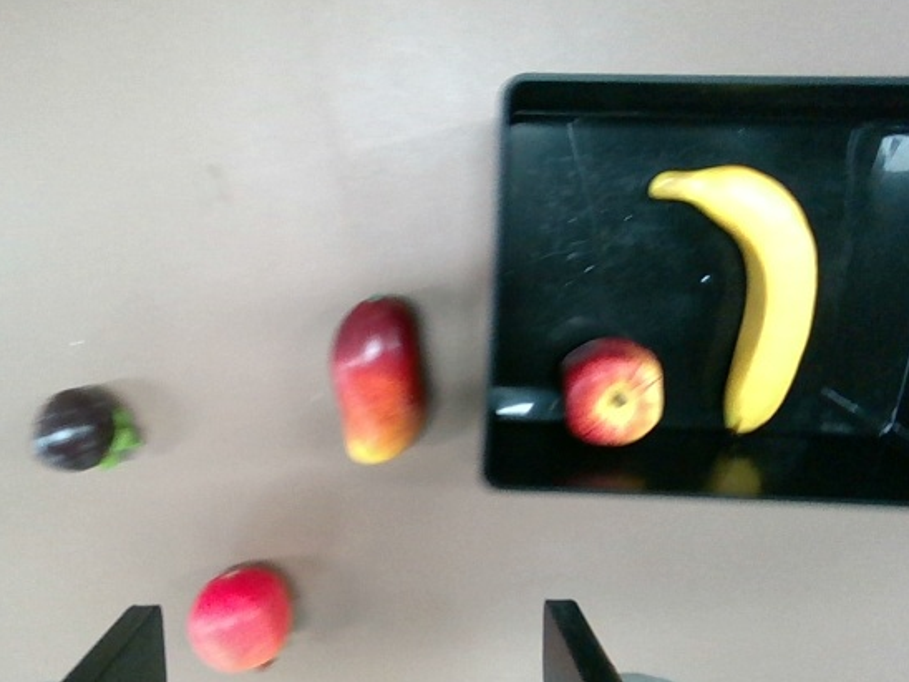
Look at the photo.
Between the claim that the small dark fruit at (83, 428) is further left than the pomegranate and the claim that the pomegranate is further left than the small dark fruit at (83, 428), which is mistaken, the first claim or the second claim? -> the second claim
In the camera's image, would moving the small dark fruit at (83, 428) straight to the left head it toward the pomegranate? -> no
